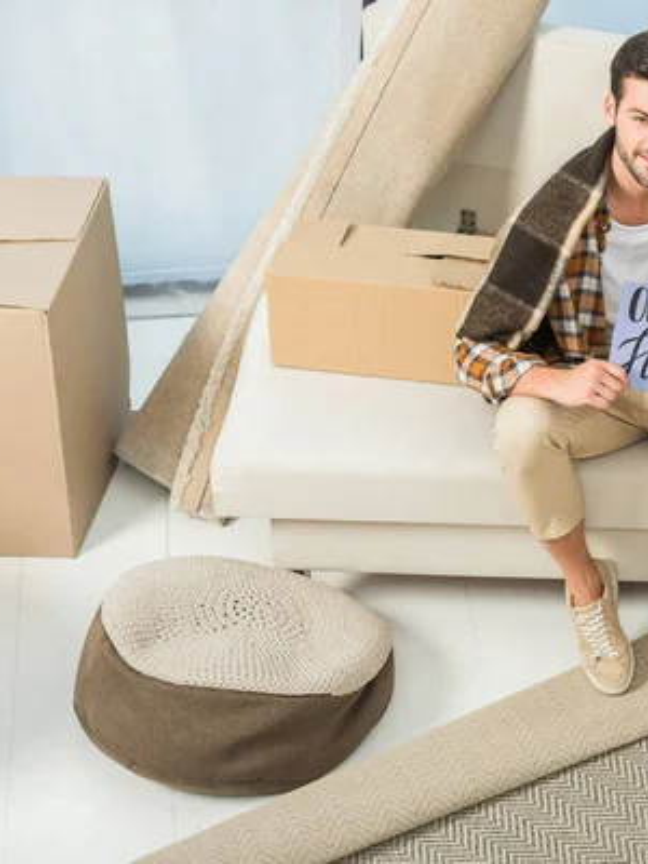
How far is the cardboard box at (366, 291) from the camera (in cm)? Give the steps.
Opposite edges: (265, 278), (471, 298)
Actual size ~ 30.0 cm
Size in pixels = sqrt((471 - 265)**2 + (298 - 278)**2) = 207 px
Focal length ~ 1820 px
Depth = focal length * actual size / size in pixels = 1820 * 30.0 / 207 = 263.8 cm
